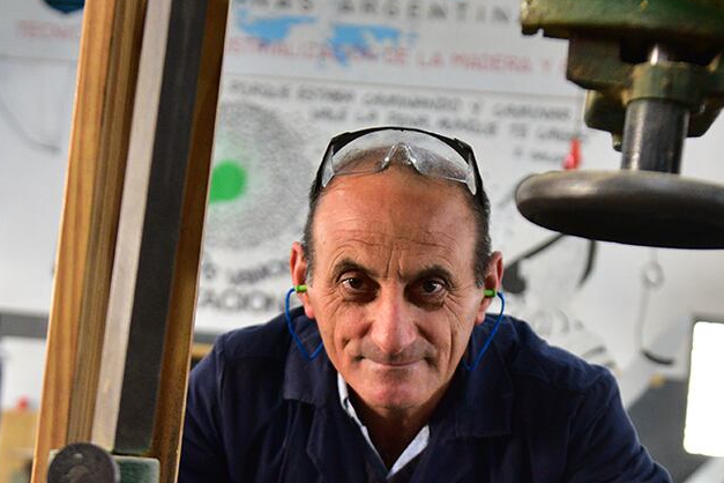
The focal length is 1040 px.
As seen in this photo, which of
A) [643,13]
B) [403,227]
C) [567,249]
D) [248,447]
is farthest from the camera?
[567,249]

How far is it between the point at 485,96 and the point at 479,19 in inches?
17.5

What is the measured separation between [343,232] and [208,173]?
451 millimetres

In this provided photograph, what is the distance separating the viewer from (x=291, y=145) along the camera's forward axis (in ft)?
19.2

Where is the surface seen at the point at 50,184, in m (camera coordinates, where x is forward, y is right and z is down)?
(6.58, -1.92, -0.34)

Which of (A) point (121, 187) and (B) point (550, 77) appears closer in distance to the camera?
(A) point (121, 187)

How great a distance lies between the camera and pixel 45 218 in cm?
650

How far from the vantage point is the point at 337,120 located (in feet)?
19.7

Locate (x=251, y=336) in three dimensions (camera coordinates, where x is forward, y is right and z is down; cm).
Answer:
(154, -16, 14)

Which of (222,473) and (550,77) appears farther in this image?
(550,77)

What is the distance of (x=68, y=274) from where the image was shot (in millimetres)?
745

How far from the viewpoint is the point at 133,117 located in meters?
0.70

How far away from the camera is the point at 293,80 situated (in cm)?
599

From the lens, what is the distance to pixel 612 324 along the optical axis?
5.87 metres

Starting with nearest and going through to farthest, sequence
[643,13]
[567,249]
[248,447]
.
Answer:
[643,13] → [248,447] → [567,249]

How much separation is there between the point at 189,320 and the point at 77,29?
6.26m

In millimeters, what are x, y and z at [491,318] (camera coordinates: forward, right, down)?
(1598, 199, 119)

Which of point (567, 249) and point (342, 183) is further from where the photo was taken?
point (567, 249)

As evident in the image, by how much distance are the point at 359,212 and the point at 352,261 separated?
6 cm

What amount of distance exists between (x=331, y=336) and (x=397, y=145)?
0.84 ft

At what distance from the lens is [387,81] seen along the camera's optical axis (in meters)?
6.03

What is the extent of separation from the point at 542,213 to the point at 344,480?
845mm

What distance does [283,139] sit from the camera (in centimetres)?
588
